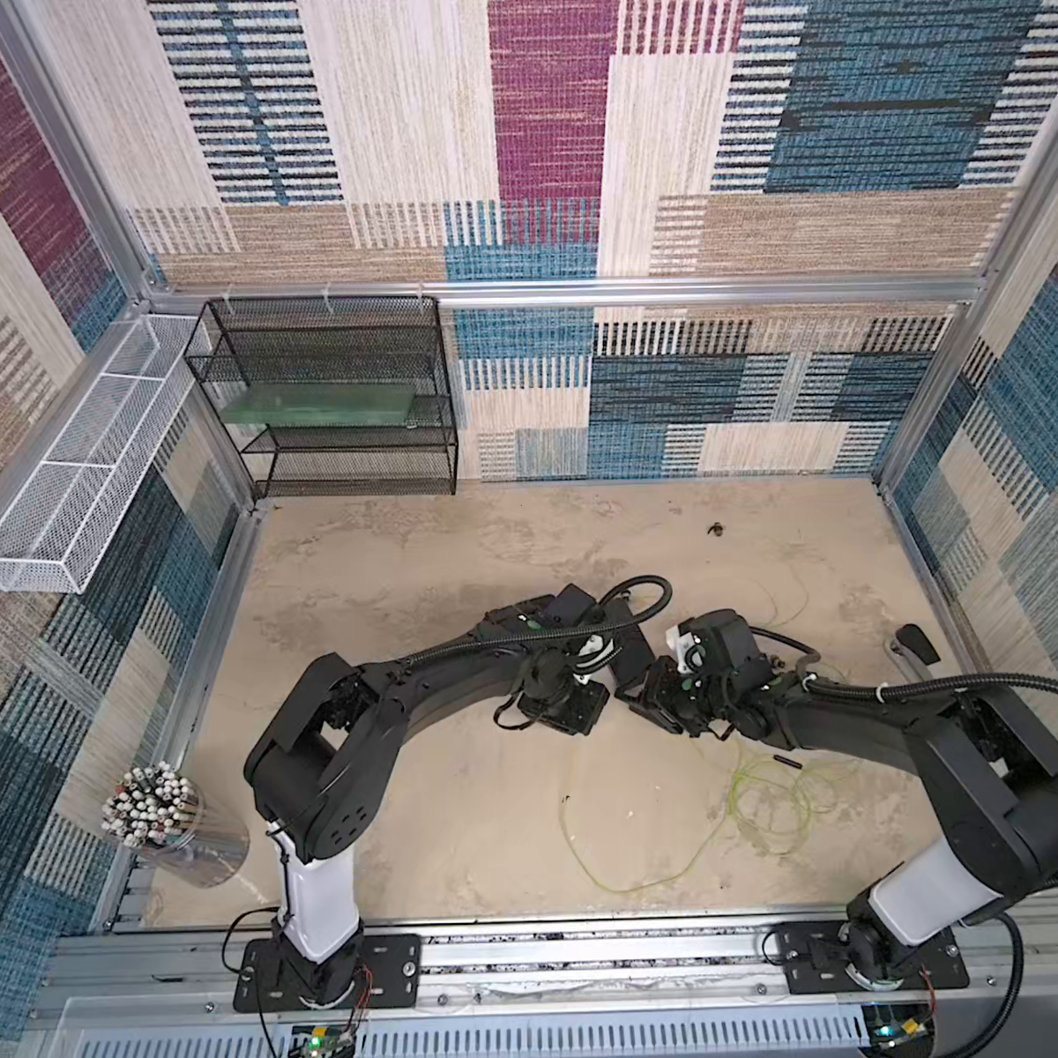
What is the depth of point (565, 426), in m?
1.184
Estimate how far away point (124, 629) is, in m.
0.911
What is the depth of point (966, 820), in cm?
47.4
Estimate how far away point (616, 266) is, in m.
0.953
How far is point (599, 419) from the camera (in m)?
1.172
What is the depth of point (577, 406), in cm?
115.0
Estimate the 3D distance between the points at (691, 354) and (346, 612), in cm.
69.0
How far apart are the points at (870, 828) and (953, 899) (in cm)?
31.3
